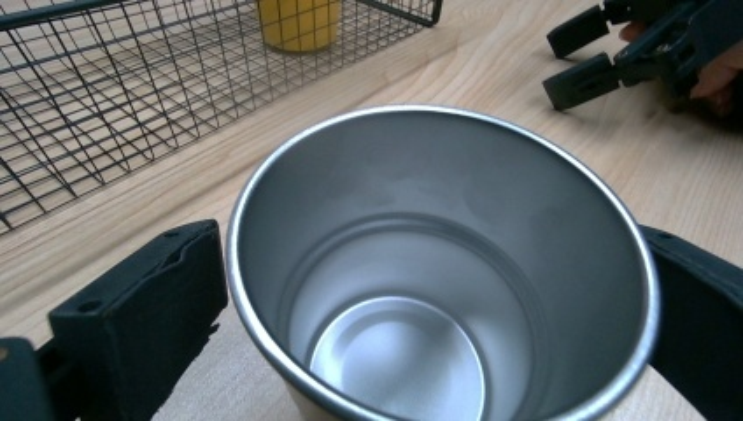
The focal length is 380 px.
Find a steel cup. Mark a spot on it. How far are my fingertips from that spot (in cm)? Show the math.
Where the fingertips would meet: at (404, 236), depth ≈ 11.4 cm
Steel cup: at (438, 271), depth ≈ 12.6 cm
Forward = object depth − fingertip depth = 12.6 − 11.4 = 1.2 cm
Right of the fingertips ≈ 1.3 cm
Down from the fingertips ≈ 1.2 cm
Distance = √(forward² + right² + down²) = √(1.2² + 1.3² + 1.2²) = 2.1 cm
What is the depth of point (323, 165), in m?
0.097
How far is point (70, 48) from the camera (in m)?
0.281
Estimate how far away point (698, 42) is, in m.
0.201
